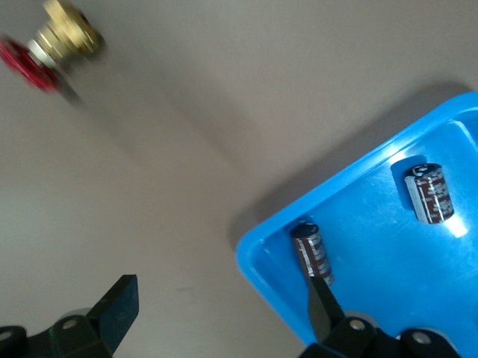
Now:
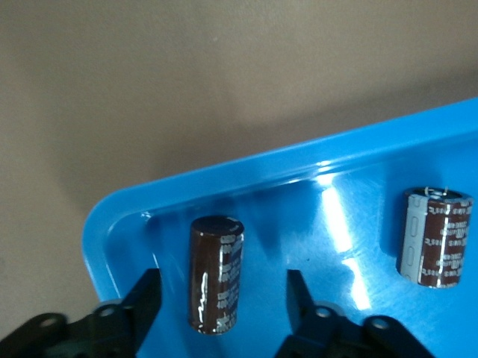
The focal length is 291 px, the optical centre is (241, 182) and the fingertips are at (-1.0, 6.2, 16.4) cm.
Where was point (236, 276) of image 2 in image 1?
[324, 254]
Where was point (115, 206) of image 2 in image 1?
[246, 242]
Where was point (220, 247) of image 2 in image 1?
[310, 242]
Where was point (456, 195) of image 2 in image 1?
[432, 167]
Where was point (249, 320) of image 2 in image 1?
[341, 275]
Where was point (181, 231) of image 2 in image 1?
[284, 241]
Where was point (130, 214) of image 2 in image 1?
[255, 243]
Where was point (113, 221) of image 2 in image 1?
[248, 249]
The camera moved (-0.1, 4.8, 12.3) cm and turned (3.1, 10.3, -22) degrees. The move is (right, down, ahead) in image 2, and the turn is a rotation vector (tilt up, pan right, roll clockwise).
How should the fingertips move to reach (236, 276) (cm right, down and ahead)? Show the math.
In image 1: (324, 254)
Lens distortion: small
Corrected for the turn = (324, 254) rotated by (-3.1, -10.3, 22) degrees = (237, 285)
Parallax in y = 285 - 276 = 9 px, too small to triangulate
Depth: about 16.1 cm
Right of the camera = (x - centre x) * depth / focal length = (236 - 241) * 16.1 / 291 = -0.3 cm
Down from the camera = (y - centre y) * depth / focal length = (276 - 182) * 16.1 / 291 = 5.2 cm
From the fingertips = (right, down, depth) - fingertips = (-0.3, 5.2, 16.1) - (-1.0, 6.2, 16.4) = (0.7, -1.0, -0.3) cm
Would closing now pinch that exact spot? yes
